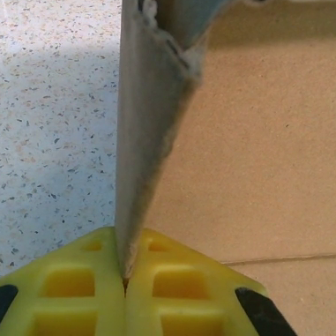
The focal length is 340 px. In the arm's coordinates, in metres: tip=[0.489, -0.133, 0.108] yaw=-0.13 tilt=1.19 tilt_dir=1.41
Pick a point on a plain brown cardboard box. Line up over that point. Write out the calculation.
Plain brown cardboard box: pixel (281, 133)
Spot straight below the gripper: (125, 249)
Error right in the image ~ 0.052 m
Error up in the image ~ 0.040 m
Image right, in the arm's axes = (cos(yaw), sin(yaw)) = (cos(-0.13), sin(-0.13)) = (0.992, -0.130)
Image up, in the arm's axes = (-sin(yaw), cos(yaw)) = (0.130, 0.992)
Move = error right * image right + error up * image up = 0.052 * (0.992, -0.130) + 0.040 * (0.130, 0.992) = (0.057, 0.033) m
New position = tip + move = (0.489, -0.133) + (0.057, 0.033) = (0.546, -0.100) m
Length of the move = sqrt(0.057**2 + 0.033**2) = 0.066 m
Lined up to begin with (within 0.02 m)? 0.066 >= 0.02, so no
